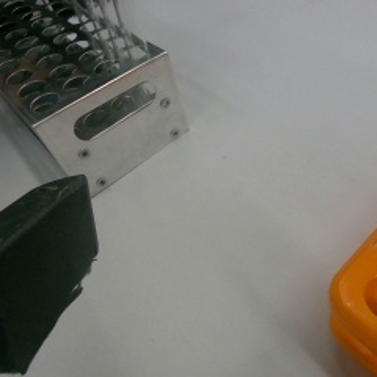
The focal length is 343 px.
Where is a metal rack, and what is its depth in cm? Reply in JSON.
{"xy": [87, 94], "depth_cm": 21.6}
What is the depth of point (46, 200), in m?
0.07
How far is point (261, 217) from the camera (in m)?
0.23
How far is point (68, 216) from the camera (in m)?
0.07
